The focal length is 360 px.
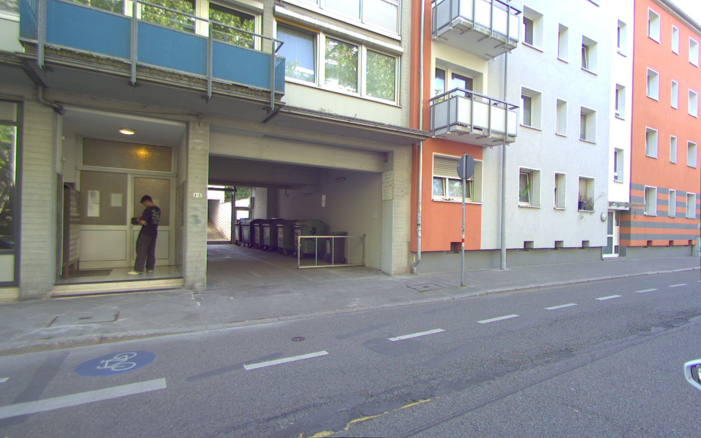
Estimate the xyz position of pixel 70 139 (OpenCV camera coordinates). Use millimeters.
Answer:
(-6499, -1805, 8257)

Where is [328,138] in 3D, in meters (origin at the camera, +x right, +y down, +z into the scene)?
(-0.63, -2.02, 9.09)

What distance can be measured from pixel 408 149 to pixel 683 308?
6868 millimetres

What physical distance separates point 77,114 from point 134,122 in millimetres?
945

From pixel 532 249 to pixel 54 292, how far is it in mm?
13894

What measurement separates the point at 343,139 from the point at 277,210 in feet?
34.3

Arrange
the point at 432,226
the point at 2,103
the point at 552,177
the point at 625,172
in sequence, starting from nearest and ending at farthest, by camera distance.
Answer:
1. the point at 2,103
2. the point at 432,226
3. the point at 552,177
4. the point at 625,172

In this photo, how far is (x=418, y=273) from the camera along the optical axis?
393 inches

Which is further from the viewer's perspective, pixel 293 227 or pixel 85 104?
pixel 293 227

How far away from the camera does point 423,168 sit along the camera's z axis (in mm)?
10414

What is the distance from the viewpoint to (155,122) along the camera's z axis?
25.0 feet

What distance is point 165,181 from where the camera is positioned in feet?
30.8

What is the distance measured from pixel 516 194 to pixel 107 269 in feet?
40.8

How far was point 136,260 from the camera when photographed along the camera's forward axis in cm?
788

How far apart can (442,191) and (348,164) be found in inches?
129

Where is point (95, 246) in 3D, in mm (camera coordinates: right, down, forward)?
(-6224, 573, 8675)

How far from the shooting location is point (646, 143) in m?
18.2

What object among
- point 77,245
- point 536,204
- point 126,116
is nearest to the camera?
point 126,116

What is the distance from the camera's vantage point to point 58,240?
272 inches

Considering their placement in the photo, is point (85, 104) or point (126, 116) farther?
point (126, 116)

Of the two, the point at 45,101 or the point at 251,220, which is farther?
the point at 251,220

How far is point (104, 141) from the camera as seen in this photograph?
8751 millimetres

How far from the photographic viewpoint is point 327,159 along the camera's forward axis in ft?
31.5
